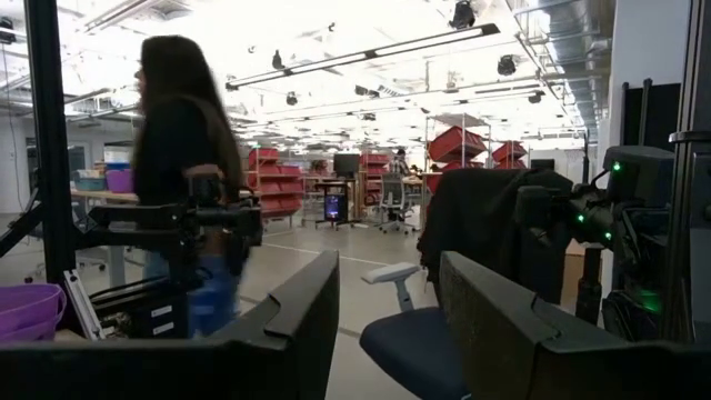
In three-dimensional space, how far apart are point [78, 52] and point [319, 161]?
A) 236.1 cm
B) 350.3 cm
B) 350.3 cm
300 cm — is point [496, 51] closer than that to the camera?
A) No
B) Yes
A) No
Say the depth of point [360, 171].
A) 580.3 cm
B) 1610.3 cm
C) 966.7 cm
A) 580.3 cm
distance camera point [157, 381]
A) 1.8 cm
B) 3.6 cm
B) 3.6 cm
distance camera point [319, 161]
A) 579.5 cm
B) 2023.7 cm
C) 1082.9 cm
A) 579.5 cm
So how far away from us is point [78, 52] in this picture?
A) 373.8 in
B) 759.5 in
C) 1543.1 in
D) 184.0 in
D) 184.0 in
